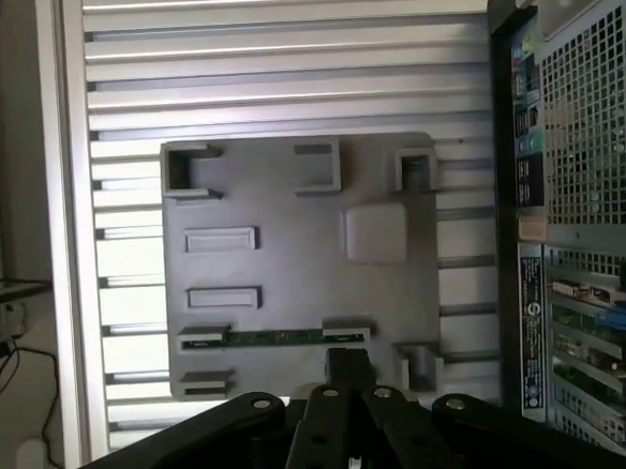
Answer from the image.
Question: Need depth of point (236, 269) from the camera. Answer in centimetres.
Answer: Close to 33.4 centimeters.

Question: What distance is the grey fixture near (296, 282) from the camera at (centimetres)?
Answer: That's 33.5 centimeters.

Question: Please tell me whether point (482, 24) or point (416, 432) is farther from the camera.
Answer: Point (482, 24) sits farther back.

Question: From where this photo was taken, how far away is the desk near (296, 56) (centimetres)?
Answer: Looks like 34.0 centimeters.

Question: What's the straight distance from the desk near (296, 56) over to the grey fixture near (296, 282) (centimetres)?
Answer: Estimated: 18.2 centimeters.

